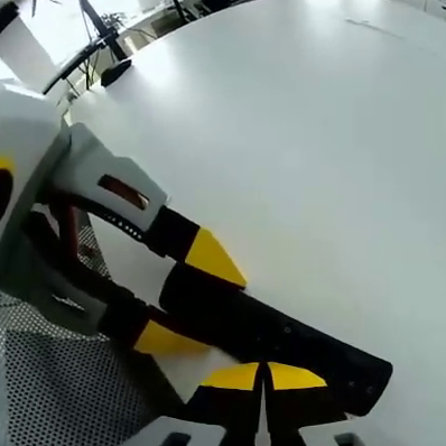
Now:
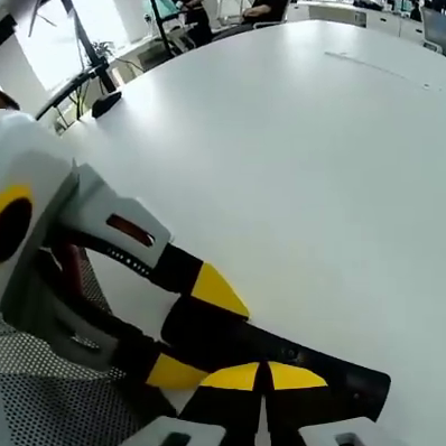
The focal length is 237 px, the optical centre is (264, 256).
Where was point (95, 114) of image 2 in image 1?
[104, 83]
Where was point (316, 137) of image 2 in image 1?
[332, 103]
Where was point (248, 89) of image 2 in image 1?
[263, 53]
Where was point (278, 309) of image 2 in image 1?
[278, 281]
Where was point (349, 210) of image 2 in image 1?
[361, 180]
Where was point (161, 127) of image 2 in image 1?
[172, 91]
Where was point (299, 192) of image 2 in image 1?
[310, 158]
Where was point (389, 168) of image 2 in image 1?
[408, 141]
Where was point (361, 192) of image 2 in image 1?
[376, 162]
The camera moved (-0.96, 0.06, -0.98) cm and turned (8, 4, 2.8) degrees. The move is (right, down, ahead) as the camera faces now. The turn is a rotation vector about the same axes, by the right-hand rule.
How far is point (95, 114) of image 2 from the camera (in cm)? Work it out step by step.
Same point in image 1: (104, 83)
Lens distortion: too large to triangulate
Depth by eye ~ 38.2 cm
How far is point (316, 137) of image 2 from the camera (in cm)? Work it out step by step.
Same point in image 1: (332, 103)
Lens distortion: too large to triangulate
Depth by eye ~ 22.8 cm
